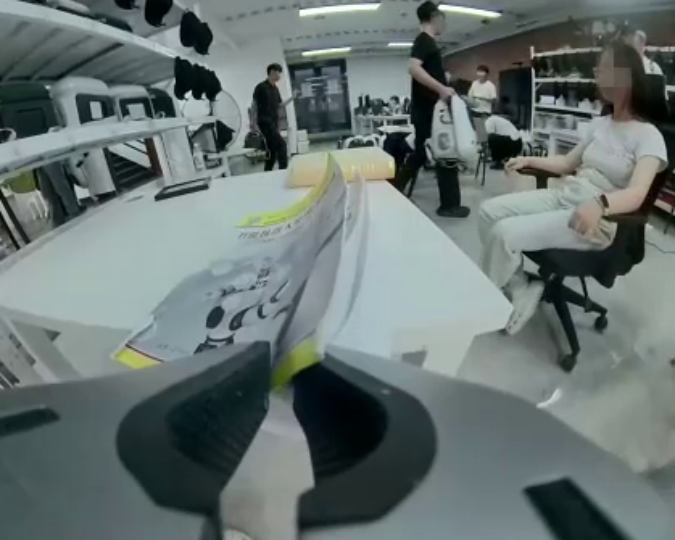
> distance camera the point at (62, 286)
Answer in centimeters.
approximately 20.7 centimeters
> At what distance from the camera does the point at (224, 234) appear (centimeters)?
approximately 32.1 centimeters
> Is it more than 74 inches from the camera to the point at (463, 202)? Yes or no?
yes
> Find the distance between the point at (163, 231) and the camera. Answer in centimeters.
approximately 33.9 centimeters
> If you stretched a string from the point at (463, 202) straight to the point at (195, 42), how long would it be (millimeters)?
approximately 2769 millimeters
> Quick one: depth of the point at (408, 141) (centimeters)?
approximately 228.8 centimeters
